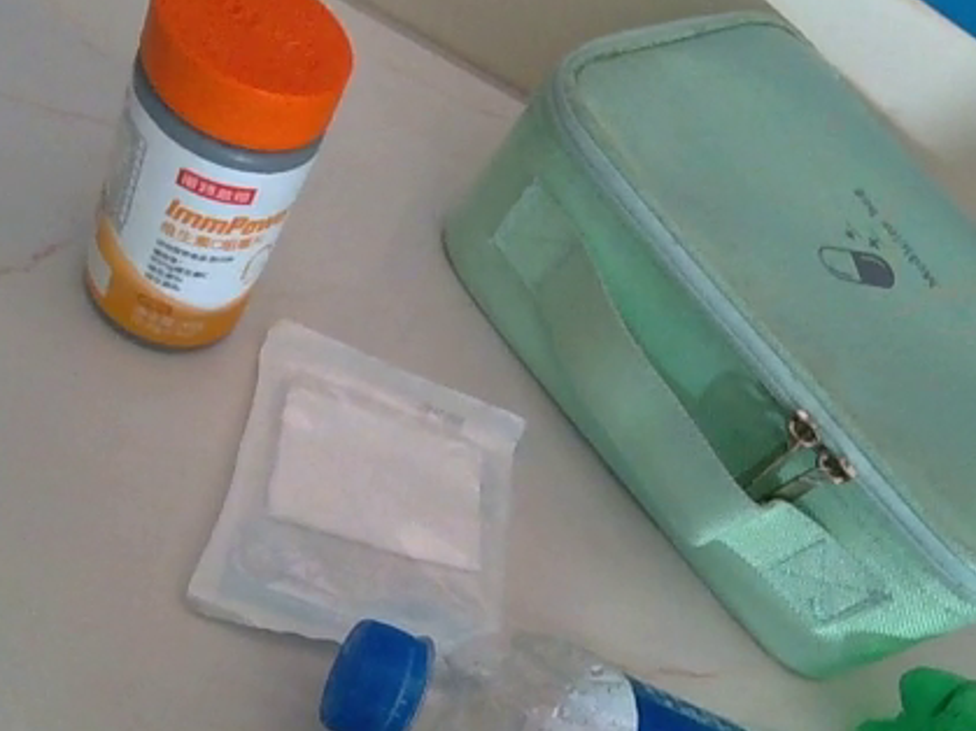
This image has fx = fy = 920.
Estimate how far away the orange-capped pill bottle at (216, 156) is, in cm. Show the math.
Actual size ~ 4.9 cm
Edge pixels: (119, 132), (305, 178)
Size in pixels = sqrt((305 - 119)**2 + (178 - 132)**2) = 192 px
Depth = focal length * actual size / size in pixels = 920 * 4.9 / 192 = 23.5 cm
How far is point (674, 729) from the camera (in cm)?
23.5
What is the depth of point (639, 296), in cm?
31.3
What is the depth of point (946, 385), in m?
0.335
